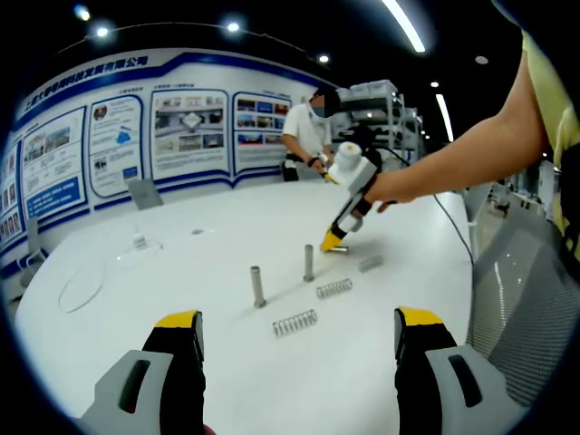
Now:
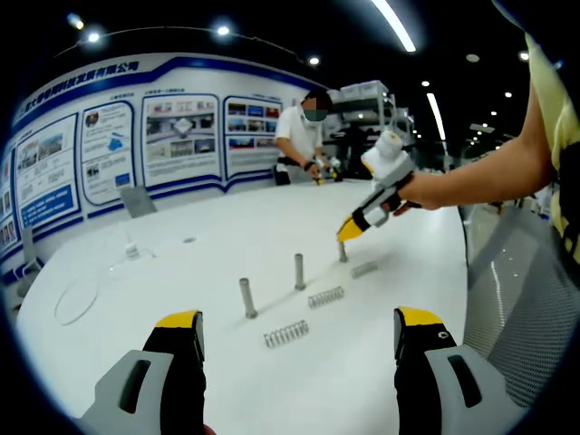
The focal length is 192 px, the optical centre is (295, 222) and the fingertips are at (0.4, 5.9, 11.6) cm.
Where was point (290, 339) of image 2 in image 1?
[299, 328]
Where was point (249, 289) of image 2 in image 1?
[260, 277]
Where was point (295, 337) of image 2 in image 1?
[304, 326]
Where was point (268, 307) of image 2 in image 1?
[277, 297]
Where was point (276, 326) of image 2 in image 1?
[285, 315]
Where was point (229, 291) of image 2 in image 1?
[237, 282]
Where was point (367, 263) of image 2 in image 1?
[374, 257]
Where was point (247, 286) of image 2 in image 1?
[258, 274]
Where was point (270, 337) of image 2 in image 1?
[279, 325]
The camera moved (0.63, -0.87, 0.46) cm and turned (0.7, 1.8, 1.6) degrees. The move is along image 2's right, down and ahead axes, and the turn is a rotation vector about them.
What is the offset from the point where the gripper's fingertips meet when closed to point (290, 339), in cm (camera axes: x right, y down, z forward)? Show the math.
Same point in image 1: (299, 328)
Lens distortion: too large to triangulate
Estimated depth ≈ 18.9 cm
Right of the camera ≈ -0.5 cm
Down from the camera ≈ 13.3 cm
From the fingertips = (right, down, depth) − fingertips = (-0.5, 13.3, 18.9) − (0.4, 5.9, 11.6) = (-0.9, 7.4, 7.3) cm
Would the fingertips close on that exact spot? no
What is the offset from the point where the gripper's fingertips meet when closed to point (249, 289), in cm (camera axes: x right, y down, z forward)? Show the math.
Same point in image 1: (260, 277)
Lens distortion: small
Corrected for the turn = (260, 277) rotated by (-0.7, -1.8, -1.6) degrees = (255, 281)
Parallax in y = 281 − 289 = -8 px, too small to triangulate
Estimated depth ≈ 21.1 cm
Right of the camera ≈ -5.3 cm
Down from the camera ≈ 7.8 cm
From the fingertips = (right, down, depth) − fingertips = (-5.3, 7.8, 21.1) − (0.4, 5.9, 11.6) = (-5.7, 1.9, 9.5) cm
Would the fingertips close on that exact spot? no
